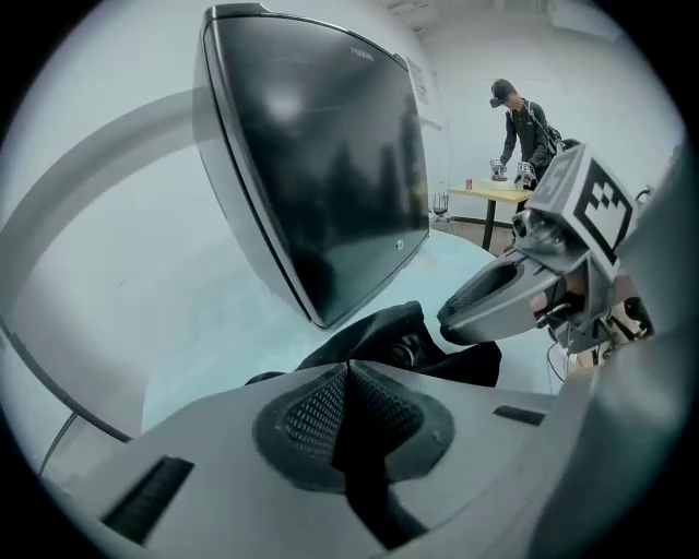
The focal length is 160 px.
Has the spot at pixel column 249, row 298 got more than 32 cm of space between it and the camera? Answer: Yes.
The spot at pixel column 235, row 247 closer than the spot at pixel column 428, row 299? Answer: No.
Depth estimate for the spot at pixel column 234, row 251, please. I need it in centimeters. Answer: 61.4
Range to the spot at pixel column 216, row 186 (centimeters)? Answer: 25.1
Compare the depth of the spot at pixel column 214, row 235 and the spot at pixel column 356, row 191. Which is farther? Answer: spot at pixel column 214, row 235
